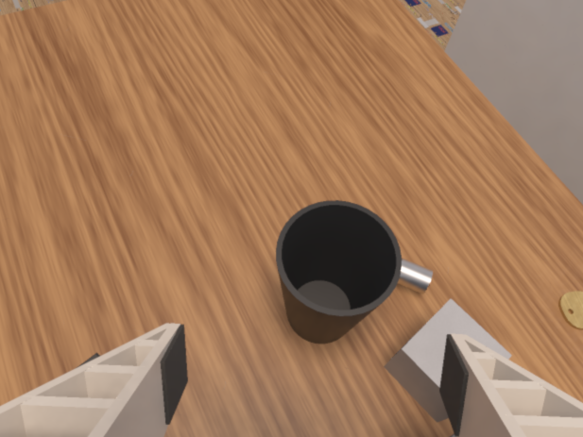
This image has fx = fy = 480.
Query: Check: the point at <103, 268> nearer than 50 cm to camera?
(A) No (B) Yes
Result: (B)
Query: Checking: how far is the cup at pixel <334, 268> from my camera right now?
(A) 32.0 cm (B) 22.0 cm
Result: (A)
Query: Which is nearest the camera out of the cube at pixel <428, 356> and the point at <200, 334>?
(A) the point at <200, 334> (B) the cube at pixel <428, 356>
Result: (B)
